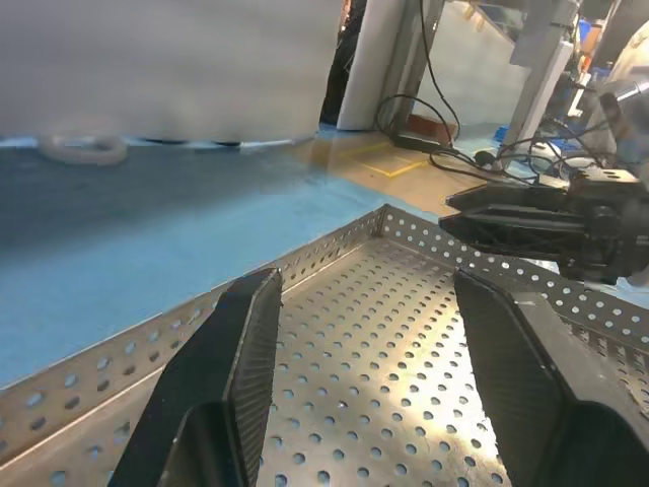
Question: Find out if the spot at pixel column 421, row 290 is farther than 640 mm from the camera
Answer yes or no.
Answer: no

Question: Is the spot at pixel column 526, row 103 more remote from the camera than the spot at pixel column 421, row 248? Answer yes or no.
Answer: yes

Question: I'm trying to tell which is farther from the camera, the spot at pixel column 382, row 229 or the spot at pixel column 510, row 293.
Answer: the spot at pixel column 382, row 229

Question: Which lies at the greater depth: the spot at pixel column 78, row 464 or the spot at pixel column 476, row 350?
Answer: the spot at pixel column 78, row 464

